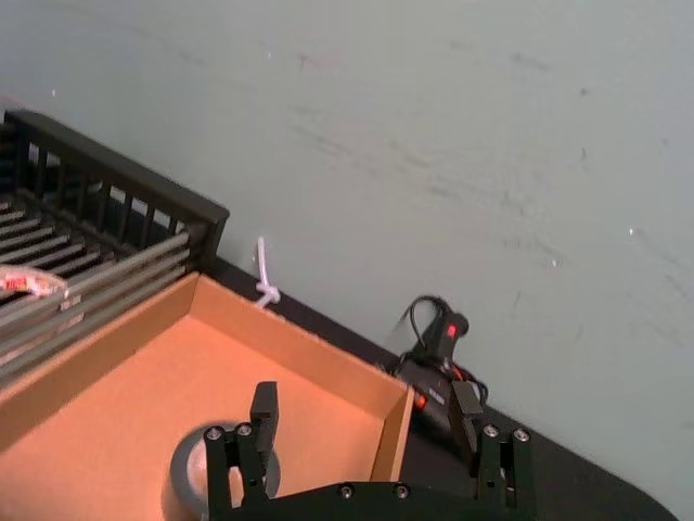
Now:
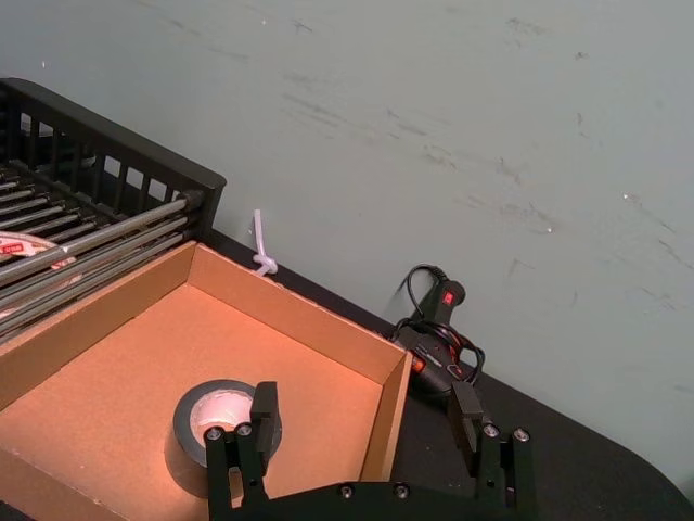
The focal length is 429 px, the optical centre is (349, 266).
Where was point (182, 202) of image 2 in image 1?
[185, 236]
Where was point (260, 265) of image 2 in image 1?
[263, 294]
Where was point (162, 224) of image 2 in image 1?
[164, 257]
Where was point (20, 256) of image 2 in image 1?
[23, 292]
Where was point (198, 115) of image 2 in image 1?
[204, 144]
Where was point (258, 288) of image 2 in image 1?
[260, 321]
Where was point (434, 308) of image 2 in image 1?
[437, 341]
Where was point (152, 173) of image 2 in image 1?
[156, 204]
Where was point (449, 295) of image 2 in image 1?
[452, 328]
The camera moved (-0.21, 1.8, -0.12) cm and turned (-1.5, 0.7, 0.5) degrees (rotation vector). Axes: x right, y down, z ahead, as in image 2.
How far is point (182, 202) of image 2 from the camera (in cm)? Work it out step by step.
In image 1: (185, 236)
Lens distortion: small
With the camera's turn undone = (185, 236) rotated by (1.5, -0.7, -0.5) degrees = (178, 226)
Shift in y = 226 − 202 = 24 px
Pixels from centre = 226 − 266 = -40 px
Depth = (focal length × move down − pixels from centre × move ahead) ÷ shift = (429 × 1.8 − (-40) × (-0.12)) ÷ 24 = (772.2 − 4.8) ÷ 24 = 767.4 ÷ 24 = 32.0 cm
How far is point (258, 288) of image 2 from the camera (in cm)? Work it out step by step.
In image 1: (260, 321)
Lens distortion: small
With the camera's turn undone = (260, 321) rotated by (1.5, -0.7, -0.5) degrees = (255, 311)
Shift in y = 311 − 288 = 23 px
Pixels from centre = 311 − 266 = 45 px
Depth = (focal length × move down − pixels from centre × move ahead) ÷ shift = (429 × 1.8 − 45 × (-0.12)) ÷ 23 = (772.2 − (-5.4)) ÷ 23 = 777.6 ÷ 23 = 33.8 cm
